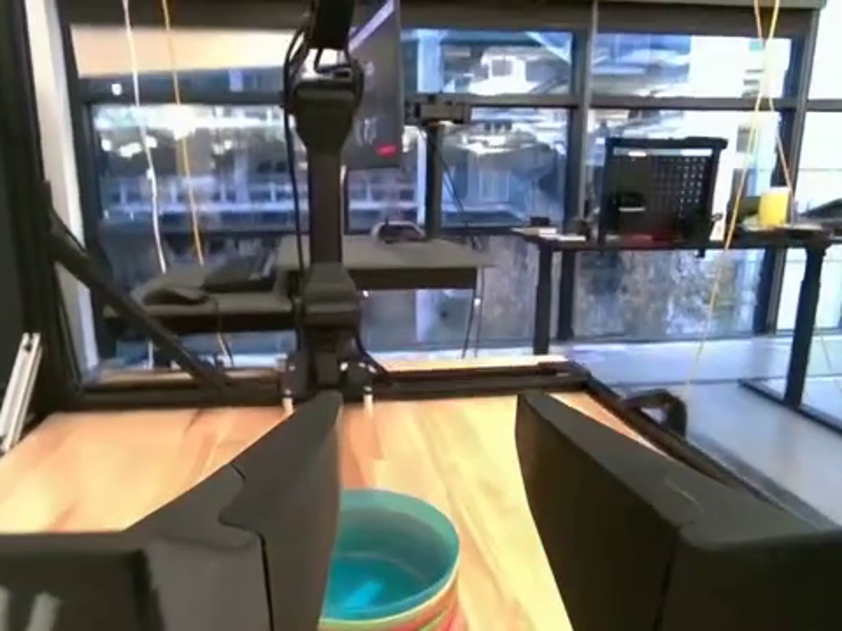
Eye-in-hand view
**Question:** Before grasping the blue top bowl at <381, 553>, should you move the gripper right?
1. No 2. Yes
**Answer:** 1.

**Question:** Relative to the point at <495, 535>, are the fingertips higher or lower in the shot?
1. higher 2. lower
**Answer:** 1.

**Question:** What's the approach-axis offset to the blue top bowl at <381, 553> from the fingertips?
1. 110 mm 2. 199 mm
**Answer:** 2.

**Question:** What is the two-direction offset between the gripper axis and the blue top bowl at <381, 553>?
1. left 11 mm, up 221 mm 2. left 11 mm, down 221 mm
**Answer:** 2.

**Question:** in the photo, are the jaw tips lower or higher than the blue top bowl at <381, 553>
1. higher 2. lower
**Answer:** 1.

